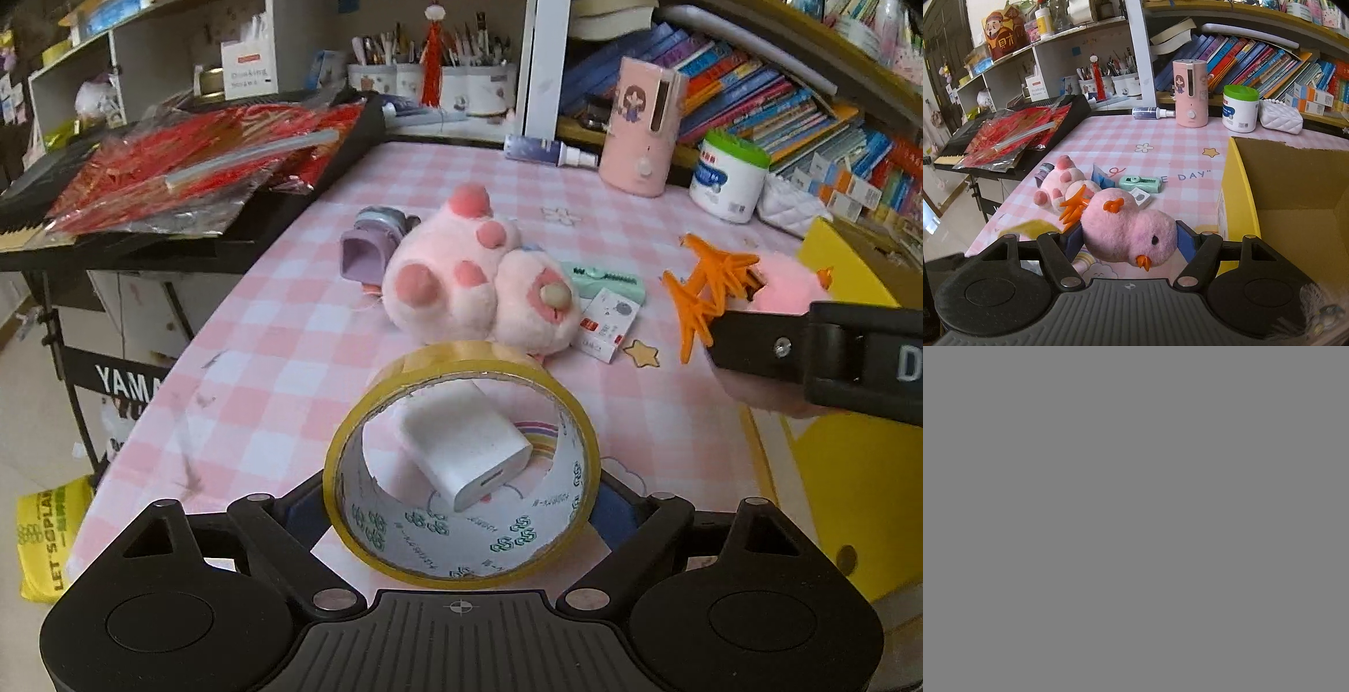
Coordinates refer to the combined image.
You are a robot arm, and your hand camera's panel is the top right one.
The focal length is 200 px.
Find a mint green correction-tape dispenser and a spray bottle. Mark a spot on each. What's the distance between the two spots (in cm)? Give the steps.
Mint green correction-tape dispenser: at (1140, 184), depth ≈ 32.5 cm
Spray bottle: at (1152, 113), depth ≈ 53.3 cm
Difference across the image ≈ 19.4 cm
Depth difference = 53.3 − 32.5 = 20.8 cm
Distance = √(difference across the image² + depth difference²) = √(19.4² + 20.8²) = 28.4 cm
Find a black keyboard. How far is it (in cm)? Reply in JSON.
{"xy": [1064, 128], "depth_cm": 54.6}
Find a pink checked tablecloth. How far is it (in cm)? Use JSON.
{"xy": [1157, 138], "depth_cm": 45.8}
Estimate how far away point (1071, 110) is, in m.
0.581
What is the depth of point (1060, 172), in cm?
28.0
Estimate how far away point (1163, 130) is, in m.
0.488
